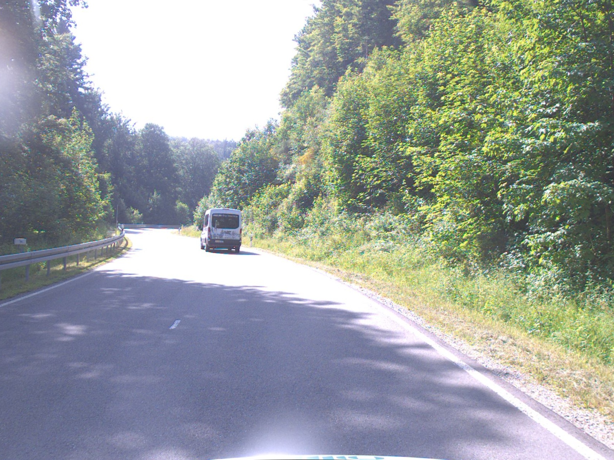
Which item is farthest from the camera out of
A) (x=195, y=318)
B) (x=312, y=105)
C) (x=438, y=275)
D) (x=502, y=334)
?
(x=312, y=105)

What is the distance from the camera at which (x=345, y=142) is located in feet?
123

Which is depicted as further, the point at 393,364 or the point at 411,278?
the point at 411,278

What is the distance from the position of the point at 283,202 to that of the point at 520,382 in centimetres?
4919

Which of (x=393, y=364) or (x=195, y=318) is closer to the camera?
(x=393, y=364)

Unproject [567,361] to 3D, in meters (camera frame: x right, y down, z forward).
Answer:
(3.11, 1.50, 7.44)

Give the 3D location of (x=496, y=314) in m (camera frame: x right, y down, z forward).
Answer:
(3.73, 1.59, 12.26)

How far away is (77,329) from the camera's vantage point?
9197 millimetres

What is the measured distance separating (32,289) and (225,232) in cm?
2052

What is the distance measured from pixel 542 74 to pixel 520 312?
171 inches

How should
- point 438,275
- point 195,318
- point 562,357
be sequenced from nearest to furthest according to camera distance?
point 562,357, point 195,318, point 438,275

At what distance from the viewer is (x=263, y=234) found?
53.4 metres

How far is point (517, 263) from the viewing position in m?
14.6

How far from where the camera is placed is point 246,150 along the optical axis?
77976 mm

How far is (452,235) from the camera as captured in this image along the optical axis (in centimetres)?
1773

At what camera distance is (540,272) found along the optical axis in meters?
13.3

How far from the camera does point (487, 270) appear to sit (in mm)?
15278

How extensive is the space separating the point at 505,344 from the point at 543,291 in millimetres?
5030

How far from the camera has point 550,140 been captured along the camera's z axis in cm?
1216

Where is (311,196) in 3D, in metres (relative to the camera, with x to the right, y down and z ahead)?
(0.36, -2.66, 50.54)

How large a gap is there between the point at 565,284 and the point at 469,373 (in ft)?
21.4

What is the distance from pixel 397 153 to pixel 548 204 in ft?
58.8

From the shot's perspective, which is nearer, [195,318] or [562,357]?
[562,357]
